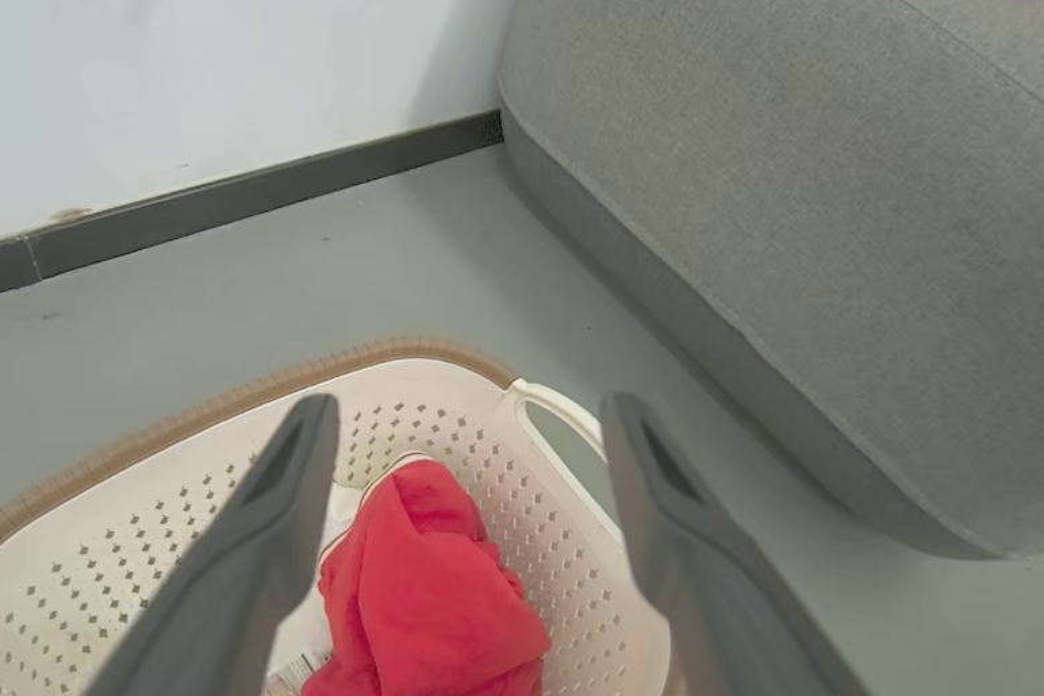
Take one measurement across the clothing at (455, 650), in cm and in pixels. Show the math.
Actual size ≈ 11.0 cm
Opposite edges: (332, 635), (543, 661)
Size in the image = √((543 − 332)² + (661 − 635)²) = 213 px
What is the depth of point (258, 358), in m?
0.481
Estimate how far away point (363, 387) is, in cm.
34.5
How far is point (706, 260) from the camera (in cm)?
48.1
